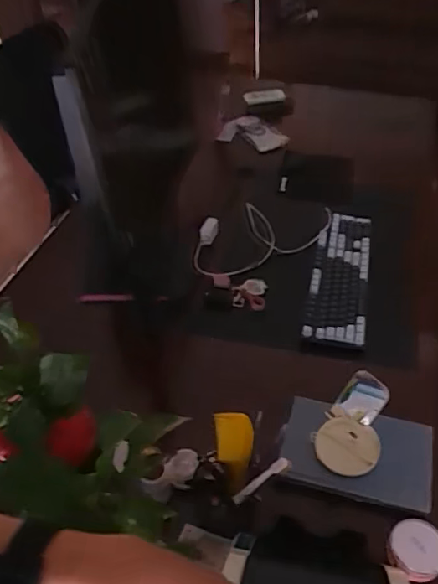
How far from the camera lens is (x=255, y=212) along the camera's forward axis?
1254 millimetres

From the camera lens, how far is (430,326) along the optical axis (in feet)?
5.527

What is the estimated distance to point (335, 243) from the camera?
1.149m

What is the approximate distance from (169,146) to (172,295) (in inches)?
27.01

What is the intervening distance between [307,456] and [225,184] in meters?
0.924

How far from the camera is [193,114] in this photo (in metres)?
1.552

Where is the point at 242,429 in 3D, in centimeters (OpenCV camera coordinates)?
(3.1, 17.1, 60.3)

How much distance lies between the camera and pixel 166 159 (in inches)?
62.62

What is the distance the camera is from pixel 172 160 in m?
1.580

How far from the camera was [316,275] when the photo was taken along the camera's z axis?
1.064 m

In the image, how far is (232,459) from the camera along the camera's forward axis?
0.634 m

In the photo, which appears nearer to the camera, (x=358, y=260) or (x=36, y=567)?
(x=36, y=567)

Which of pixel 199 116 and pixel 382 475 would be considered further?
pixel 199 116

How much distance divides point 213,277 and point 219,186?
0.485 metres

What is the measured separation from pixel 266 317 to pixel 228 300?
0.089 metres

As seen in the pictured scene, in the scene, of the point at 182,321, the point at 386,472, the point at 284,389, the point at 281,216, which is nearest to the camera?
the point at 386,472

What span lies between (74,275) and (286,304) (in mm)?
489

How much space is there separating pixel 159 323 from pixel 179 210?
610 mm

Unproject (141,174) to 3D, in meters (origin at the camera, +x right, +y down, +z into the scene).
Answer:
(-0.221, -0.343, 1.591)

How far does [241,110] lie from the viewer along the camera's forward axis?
1.681 metres

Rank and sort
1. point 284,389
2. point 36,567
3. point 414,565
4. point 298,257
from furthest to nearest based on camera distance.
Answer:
1. point 298,257
2. point 284,389
3. point 414,565
4. point 36,567

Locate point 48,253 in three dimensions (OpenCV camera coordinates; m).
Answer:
(-0.381, -0.080, 1.201)

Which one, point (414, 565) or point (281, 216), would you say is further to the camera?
point (281, 216)
